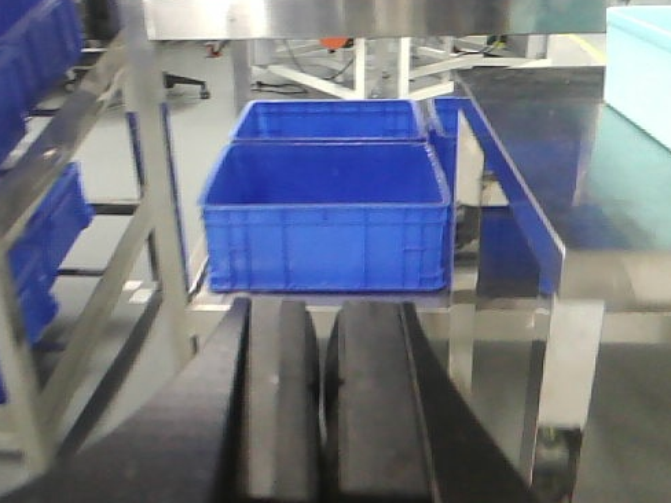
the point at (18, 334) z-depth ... 1132 millimetres
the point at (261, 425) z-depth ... 86 millimetres
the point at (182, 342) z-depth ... 1124 millimetres
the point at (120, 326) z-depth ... 1689 millimetres
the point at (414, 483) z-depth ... 74 millimetres
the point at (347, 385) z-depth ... 91 millimetres
